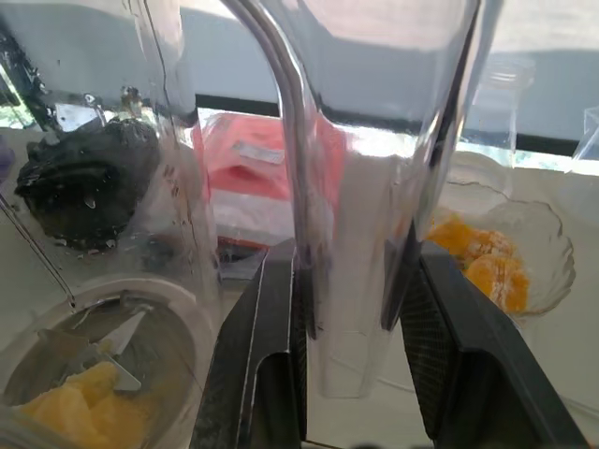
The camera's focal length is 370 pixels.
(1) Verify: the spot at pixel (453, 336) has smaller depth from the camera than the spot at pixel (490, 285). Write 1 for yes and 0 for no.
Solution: 1
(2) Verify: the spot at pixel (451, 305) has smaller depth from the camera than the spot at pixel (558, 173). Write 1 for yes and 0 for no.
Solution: 1
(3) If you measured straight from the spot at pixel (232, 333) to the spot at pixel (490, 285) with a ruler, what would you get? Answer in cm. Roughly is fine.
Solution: About 31 centimeters
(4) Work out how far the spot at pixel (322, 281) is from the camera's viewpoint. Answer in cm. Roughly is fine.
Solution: About 8 centimeters
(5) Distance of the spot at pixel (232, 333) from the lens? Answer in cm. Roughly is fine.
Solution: About 6 centimeters
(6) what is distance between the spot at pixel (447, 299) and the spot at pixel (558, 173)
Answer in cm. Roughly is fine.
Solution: About 46 centimeters
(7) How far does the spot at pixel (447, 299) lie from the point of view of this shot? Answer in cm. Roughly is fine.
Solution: About 7 centimeters
